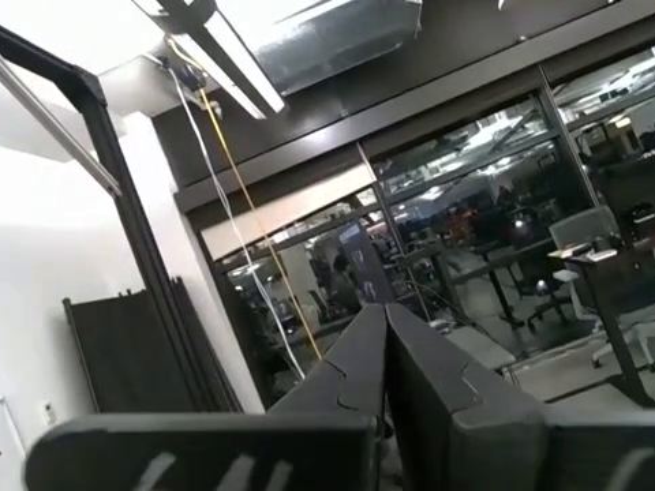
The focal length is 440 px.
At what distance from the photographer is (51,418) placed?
9.715 feet

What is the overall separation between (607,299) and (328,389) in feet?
9.93

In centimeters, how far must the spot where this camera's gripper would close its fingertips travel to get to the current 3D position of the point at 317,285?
419.3

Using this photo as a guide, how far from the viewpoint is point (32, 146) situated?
3.65 m

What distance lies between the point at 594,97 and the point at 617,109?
23.4 centimetres

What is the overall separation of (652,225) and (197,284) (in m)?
3.37

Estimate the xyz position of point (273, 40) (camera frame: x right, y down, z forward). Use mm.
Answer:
(-360, -1383, 2990)

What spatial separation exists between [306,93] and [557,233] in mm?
2486

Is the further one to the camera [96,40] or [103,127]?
[96,40]

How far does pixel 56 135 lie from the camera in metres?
0.73

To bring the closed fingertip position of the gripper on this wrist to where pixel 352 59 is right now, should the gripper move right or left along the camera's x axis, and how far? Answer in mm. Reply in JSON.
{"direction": "right", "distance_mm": 198}

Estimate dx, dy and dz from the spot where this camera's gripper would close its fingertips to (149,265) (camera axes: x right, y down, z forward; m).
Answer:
(-0.341, 0.018, 0.715)

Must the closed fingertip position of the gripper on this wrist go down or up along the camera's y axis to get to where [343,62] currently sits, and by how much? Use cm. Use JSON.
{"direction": "up", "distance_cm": 154.2}

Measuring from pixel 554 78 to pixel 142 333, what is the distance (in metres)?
4.22

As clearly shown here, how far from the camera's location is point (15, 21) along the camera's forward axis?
2.60 meters

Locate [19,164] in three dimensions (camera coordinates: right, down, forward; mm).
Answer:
(-2395, -632, 3519)

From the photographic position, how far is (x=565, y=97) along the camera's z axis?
3986mm

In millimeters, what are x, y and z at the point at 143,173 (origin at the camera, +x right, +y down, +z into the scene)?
(-1630, -637, 4001)

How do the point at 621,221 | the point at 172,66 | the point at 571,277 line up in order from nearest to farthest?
the point at 621,221
the point at 571,277
the point at 172,66

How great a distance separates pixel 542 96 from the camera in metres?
3.99

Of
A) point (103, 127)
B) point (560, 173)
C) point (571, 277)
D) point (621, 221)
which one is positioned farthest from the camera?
point (560, 173)

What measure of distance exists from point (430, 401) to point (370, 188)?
4253 mm

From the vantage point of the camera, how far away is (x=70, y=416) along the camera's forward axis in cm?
309.3

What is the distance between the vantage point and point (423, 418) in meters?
0.07

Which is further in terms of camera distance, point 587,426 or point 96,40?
point 96,40

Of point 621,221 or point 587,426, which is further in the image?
point 621,221

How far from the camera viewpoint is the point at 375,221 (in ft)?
14.12
